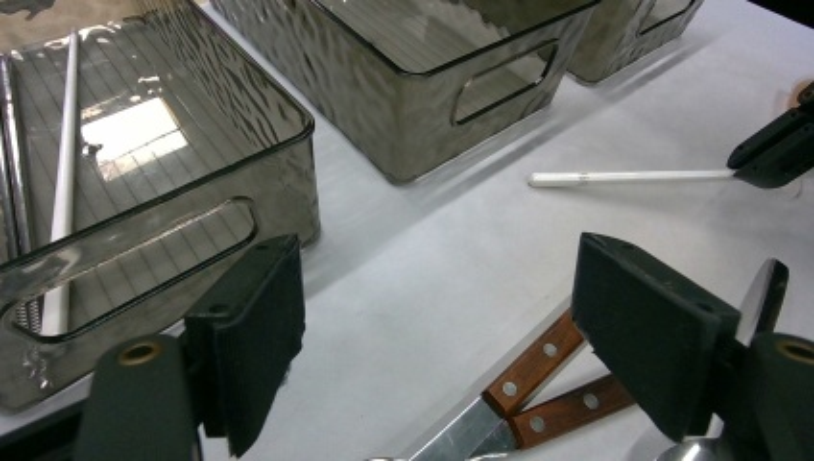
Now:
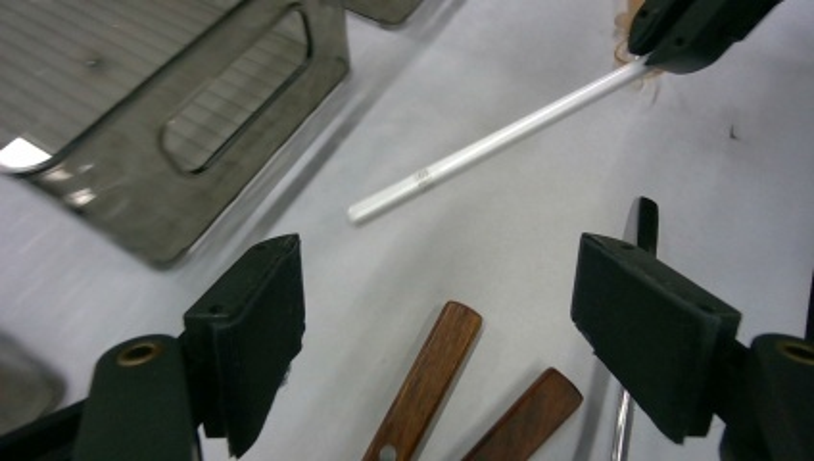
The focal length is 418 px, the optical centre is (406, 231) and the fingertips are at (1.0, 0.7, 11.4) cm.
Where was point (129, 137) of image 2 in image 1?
[446, 84]
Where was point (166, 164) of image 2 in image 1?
[450, 111]
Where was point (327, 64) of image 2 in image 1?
[545, 90]
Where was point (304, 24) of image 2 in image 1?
[552, 54]
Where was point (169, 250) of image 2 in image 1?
[410, 171]
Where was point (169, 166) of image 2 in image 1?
[450, 113]
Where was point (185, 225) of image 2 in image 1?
[430, 157]
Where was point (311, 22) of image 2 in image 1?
[557, 55]
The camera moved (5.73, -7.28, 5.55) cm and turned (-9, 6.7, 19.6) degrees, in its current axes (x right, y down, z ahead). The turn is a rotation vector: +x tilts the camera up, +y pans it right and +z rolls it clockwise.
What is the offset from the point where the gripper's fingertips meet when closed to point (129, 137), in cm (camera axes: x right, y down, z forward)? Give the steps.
In image 1: (446, 84)
Lens distortion: small
With the camera's turn undone = (446, 84) rotated by (9, -6.7, -19.6) degrees = (332, 9)
Disparity in x = 332 - 129 = 203 px
Pixels from centre = 332 - 406 = -74 px
Depth = (focal length * move right - pixels from centre * move ahead) / disparity = (418 * 5.73 - (-74) * 5.55) / 203 = (2395.14 - (-410.7)) / 203 = 2805.84 / 203 = 13.8 cm
Right of the camera = (x - centre x) * depth / focal length = (129 - 406) * 13.8 / 418 = -9.1 cm
Down from the camera = (y - centre y) * depth / focal length = (137 - 231) * 13.8 / 418 = -3.1 cm
From the fingertips = (right, down, depth) - fingertips = (-9.1, -3.1, 13.8) - (1.0, 0.7, 11.4) = (-10.1, -3.8, 2.4) cm
If I closed now, would that point be between the fingertips? no
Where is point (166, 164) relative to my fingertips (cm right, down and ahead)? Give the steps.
In image 1: (450, 111)
Lens distortion: small
With the camera's turn undone = (450, 111) rotated by (9, -6.7, -19.6) degrees = (346, 37)
Disparity in x = 346 - 166 = 180 px
Pixels from centre = 346 - 406 = -60 px
Depth = (focal length * move right - pixels from centre * move ahead) / disparity = (418 * 5.73 - (-60) * 5.55) / 180 = (2395.14 - (-333)) / 180 = 2728.14 / 180 = 15.2 cm
Right of the camera = (x - centre x) * depth / focal length = (166 - 406) * 15.2 / 418 = -8.7 cm
Down from the camera = (y - centre y) * depth / focal length = (164 - 231) * 15.2 / 418 = -2.4 cm
From the fingertips = (right, down, depth) - fingertips = (-8.7, -2.4, 15.2) - (1.0, 0.7, 11.4) = (-9.7, -3.1, 3.8) cm
If I closed now, would that point be between the fingertips? no
